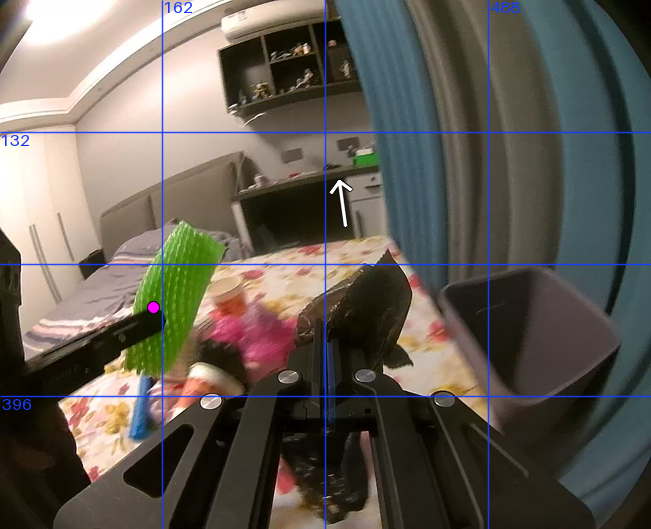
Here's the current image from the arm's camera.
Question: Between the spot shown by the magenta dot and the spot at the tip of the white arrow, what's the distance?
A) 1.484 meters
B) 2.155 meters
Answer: A)

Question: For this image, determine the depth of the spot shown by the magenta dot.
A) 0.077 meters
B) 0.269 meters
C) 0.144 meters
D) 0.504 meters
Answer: C)

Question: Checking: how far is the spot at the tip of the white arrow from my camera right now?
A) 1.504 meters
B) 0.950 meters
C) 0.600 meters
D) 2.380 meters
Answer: A)

